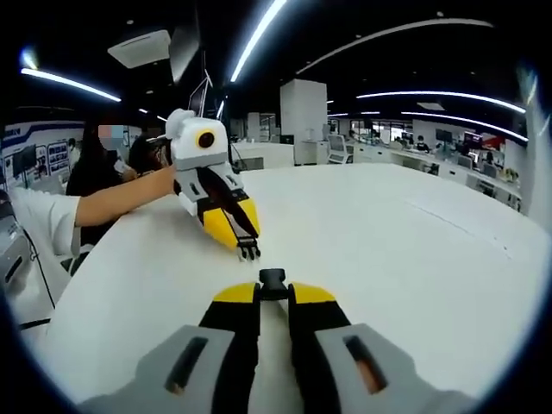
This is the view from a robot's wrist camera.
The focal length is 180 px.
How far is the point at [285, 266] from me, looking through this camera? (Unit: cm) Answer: 16.5 cm
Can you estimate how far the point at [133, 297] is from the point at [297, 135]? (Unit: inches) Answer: 192.4 in
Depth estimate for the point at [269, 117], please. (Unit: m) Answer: 5.196 m
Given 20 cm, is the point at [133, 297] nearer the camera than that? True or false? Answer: true
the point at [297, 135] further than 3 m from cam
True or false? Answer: true
